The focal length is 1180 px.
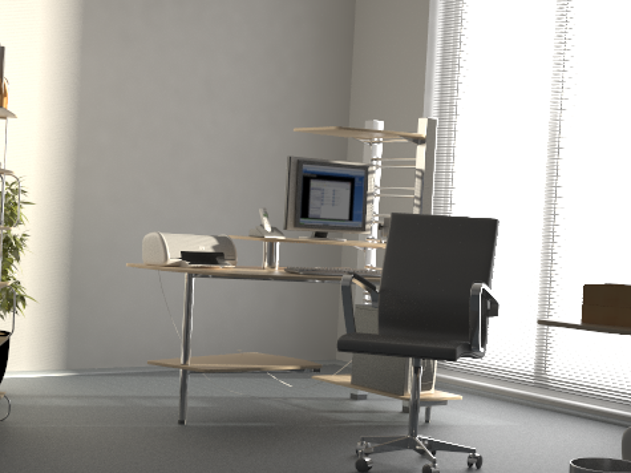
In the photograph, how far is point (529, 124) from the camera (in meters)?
7.01

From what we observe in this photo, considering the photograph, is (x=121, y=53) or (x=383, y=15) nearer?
(x=121, y=53)

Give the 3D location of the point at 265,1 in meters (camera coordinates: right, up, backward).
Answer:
(-0.32, 1.52, -7.79)

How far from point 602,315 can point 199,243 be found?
276 cm

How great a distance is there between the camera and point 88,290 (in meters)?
7.19

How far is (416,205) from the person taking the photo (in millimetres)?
6225

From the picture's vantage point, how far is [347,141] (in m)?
8.20

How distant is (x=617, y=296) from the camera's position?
3.41m

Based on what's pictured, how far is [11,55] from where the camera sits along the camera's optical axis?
22.5 ft

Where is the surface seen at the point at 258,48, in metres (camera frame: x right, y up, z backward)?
(-0.36, 1.22, -7.77)

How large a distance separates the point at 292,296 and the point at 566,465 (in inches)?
131

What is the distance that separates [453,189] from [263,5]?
172cm

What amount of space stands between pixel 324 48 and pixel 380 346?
3.88 meters

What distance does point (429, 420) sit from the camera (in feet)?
19.4

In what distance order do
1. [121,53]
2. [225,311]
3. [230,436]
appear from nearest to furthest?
[230,436] → [121,53] → [225,311]

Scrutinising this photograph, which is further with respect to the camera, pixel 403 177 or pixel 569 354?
pixel 403 177

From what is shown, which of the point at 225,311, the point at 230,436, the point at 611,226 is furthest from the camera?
the point at 225,311

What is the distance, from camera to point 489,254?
4.98m

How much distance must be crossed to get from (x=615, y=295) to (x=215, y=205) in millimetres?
4505

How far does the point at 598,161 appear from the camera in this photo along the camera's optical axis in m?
6.39

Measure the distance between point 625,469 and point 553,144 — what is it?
369cm

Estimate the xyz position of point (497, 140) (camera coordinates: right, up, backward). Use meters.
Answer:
(1.13, 0.60, -7.24)

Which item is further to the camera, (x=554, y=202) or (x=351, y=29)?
(x=351, y=29)
